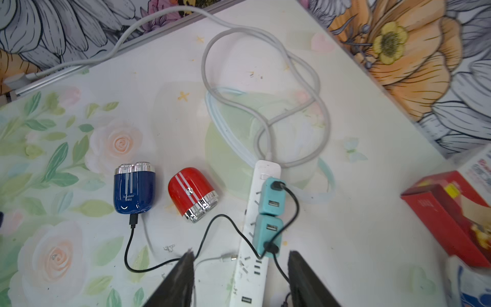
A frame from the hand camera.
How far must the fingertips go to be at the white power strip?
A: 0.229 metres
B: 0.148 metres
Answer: B: 0.148 metres
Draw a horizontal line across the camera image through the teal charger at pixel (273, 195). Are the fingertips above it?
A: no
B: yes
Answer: A: no
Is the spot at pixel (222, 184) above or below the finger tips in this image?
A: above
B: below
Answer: A: above
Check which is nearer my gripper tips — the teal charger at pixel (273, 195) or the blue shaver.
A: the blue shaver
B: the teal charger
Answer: B: the teal charger
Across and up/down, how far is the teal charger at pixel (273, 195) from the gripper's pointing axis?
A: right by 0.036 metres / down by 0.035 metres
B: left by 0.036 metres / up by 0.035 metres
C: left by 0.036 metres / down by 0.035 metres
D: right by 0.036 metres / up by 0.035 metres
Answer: A: right by 0.036 metres / down by 0.035 metres
